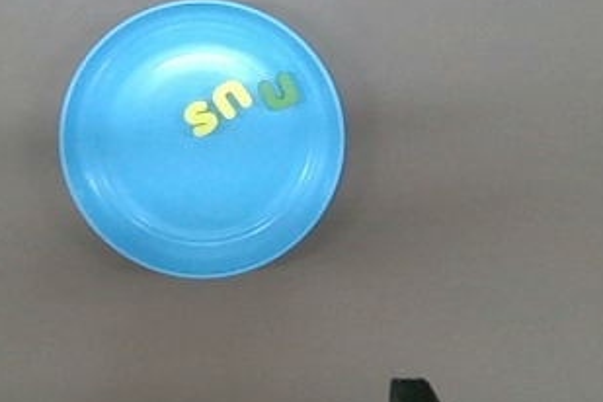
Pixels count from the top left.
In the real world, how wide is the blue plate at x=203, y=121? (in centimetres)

20 centimetres

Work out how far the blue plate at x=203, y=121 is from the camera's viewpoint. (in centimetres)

54 centimetres

